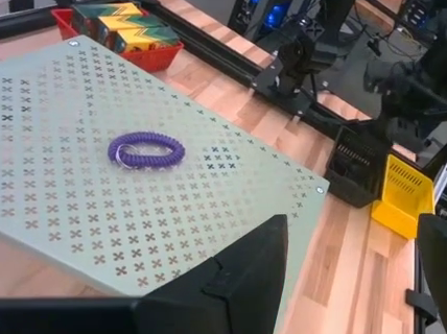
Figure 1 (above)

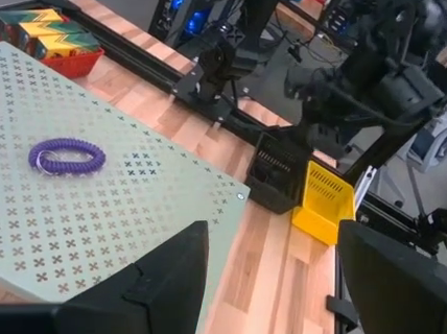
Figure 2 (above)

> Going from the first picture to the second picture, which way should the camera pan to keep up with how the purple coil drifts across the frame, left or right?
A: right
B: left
B
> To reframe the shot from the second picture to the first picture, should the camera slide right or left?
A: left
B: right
A
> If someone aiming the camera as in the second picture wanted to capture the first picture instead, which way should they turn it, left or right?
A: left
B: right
A
